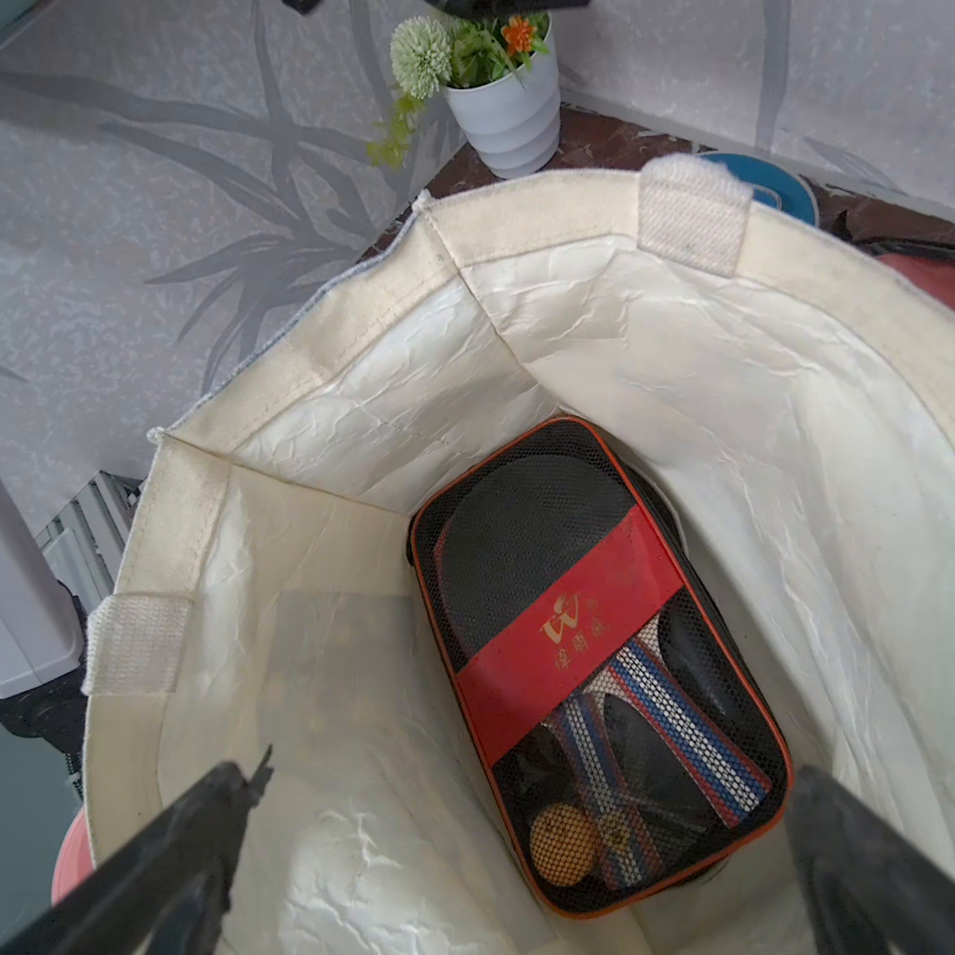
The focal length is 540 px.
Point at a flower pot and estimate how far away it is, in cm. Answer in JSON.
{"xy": [509, 111], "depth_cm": 54.9}
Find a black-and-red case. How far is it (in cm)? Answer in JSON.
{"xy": [632, 750], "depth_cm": 31.6}
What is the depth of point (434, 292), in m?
0.230
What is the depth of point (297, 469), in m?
0.274
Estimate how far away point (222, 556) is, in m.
0.248
